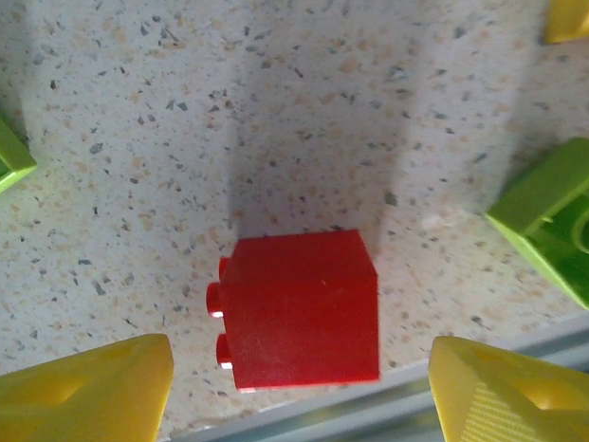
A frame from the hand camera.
Question: Given the lime green plastic brick @ <551, 215> and pixel <404, 205>, return the one farther from the camera. Answer in JSON.
Answer: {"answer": "pixel <404, 205>"}

Question: I need to know: is the small glossy red plastic brick @ <300, 309> over 20 cm from the camera? Answer in JSON.
Answer: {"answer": false}

Question: How far off is pixel <375, 156> from whoever took this picture? Use cm. Answer in JSON.
Answer: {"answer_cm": 10.9}

Question: Need to know the nearer one: pixel <22, 252> or pixel <396, 15>. Answer in JSON.
Answer: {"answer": "pixel <396, 15>"}

Question: What's the depth to pixel <506, 254>? Use cm. Answer in JSON.
Answer: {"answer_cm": 11.8}

Question: For this image, determine the depth of pixel <93, 201>. Use cm. Answer in JSON.
Answer: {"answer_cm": 11.4}

Question: Please verify whether the lens is less than 8 cm from pixel <555, 359>. Answer in JSON.
Answer: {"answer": false}

